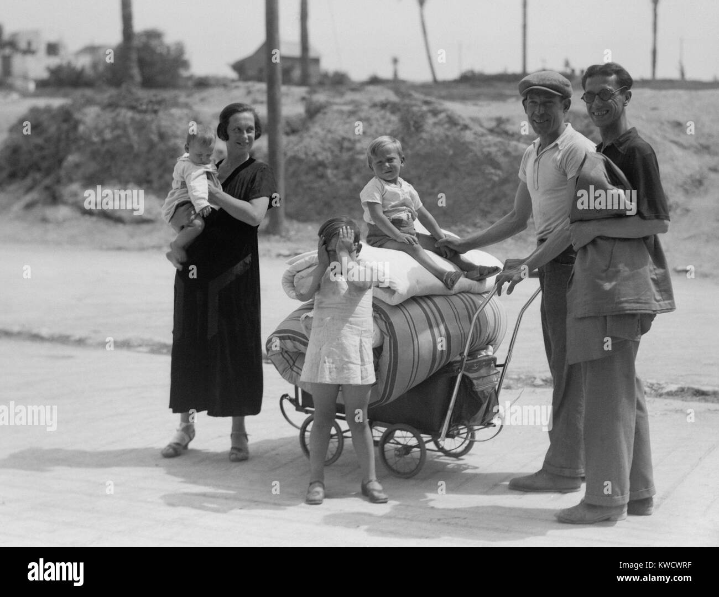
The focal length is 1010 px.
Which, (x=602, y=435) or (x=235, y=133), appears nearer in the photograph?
(x=602, y=435)

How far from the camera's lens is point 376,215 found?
5.78 m

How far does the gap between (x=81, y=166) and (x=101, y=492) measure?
23.3 m

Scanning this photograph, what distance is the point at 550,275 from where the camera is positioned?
5.34m

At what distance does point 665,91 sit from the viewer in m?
25.8

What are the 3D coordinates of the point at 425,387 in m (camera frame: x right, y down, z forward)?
(0.37, 0.50, 5.62)

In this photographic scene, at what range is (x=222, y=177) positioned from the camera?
6094 mm

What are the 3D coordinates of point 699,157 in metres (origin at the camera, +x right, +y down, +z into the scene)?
(7.51, -3.12, 22.22)

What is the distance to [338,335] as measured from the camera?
203 inches

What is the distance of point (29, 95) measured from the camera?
40.6 metres

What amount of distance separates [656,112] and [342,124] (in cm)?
759

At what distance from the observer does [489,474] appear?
5.81 meters

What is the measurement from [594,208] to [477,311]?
110 centimetres

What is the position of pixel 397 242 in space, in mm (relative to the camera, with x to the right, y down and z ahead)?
(218, -324, 5781)

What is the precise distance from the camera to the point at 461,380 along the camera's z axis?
221 inches

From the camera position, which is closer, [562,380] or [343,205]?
[562,380]

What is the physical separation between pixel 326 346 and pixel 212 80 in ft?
124

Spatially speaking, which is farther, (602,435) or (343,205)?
(343,205)

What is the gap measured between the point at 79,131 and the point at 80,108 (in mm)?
1121

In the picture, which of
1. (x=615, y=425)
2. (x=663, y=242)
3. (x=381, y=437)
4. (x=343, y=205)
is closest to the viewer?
(x=615, y=425)

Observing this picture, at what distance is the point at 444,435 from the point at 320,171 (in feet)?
64.0

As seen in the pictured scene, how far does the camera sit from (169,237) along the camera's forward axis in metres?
23.0

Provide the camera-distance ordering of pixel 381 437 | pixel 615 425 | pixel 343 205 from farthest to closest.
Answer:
pixel 343 205, pixel 381 437, pixel 615 425
